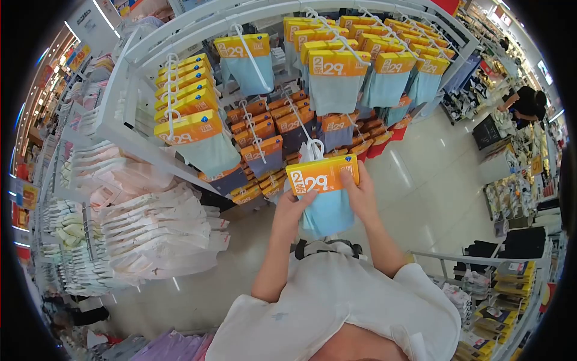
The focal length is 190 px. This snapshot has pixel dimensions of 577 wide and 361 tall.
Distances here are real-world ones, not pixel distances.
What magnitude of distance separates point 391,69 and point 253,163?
54.0cm

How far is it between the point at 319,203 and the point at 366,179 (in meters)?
0.106

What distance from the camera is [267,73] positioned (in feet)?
1.441

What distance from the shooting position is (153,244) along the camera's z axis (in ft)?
1.511

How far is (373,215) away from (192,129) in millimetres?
395

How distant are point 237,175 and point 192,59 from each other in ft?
1.371

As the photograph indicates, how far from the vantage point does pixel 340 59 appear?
12.47 inches

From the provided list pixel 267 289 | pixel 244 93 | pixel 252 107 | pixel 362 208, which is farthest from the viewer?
pixel 252 107

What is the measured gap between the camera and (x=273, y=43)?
0.472 m

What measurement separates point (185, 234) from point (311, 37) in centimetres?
73.1

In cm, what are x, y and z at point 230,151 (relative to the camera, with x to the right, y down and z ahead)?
(-14.5, -8.2, 40.9)

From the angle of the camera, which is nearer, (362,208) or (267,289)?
(362,208)

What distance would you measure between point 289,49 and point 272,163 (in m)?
0.396

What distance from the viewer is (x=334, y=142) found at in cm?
69.6

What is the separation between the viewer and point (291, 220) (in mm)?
373

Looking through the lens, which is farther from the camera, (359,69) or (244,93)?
(244,93)

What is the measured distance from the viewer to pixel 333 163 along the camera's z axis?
333 millimetres

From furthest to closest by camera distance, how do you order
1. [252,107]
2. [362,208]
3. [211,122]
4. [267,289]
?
[252,107] → [267,289] → [362,208] → [211,122]

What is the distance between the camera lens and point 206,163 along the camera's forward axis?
42.0cm

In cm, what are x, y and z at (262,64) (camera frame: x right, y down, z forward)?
(-8.2, -33.1, 41.3)

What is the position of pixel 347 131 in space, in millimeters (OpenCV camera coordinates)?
(209, -214, 667)

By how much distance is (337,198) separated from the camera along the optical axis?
1.198 feet
